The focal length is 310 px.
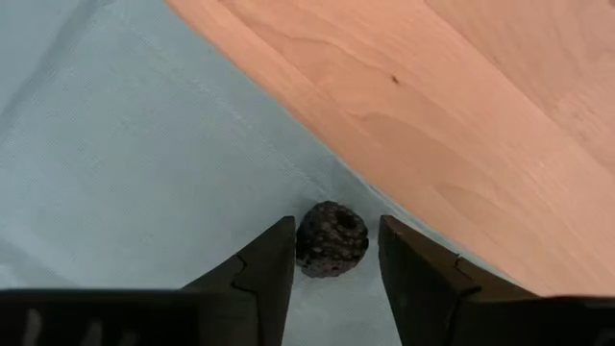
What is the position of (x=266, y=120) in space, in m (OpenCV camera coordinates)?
(-0.015, -0.020, 0.110)

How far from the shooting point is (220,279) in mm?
63

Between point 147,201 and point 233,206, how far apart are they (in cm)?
3.1

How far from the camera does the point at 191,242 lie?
0.368ft

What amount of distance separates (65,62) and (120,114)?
26 mm

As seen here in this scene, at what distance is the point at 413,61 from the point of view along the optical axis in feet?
0.362

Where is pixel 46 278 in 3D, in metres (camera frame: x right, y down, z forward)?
(-0.097, 0.037, 0.113)

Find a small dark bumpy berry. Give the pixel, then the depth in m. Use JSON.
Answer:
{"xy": [331, 238], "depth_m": 0.098}

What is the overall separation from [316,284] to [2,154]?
4.79 inches

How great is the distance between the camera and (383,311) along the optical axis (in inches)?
4.38

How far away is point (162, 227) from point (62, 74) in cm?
6.4

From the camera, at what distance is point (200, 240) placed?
112 millimetres

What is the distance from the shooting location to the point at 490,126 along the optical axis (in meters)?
0.112

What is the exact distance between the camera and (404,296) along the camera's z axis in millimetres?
82

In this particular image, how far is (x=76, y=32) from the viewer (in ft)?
0.352

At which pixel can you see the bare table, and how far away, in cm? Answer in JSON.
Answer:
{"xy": [452, 114], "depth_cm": 11.2}
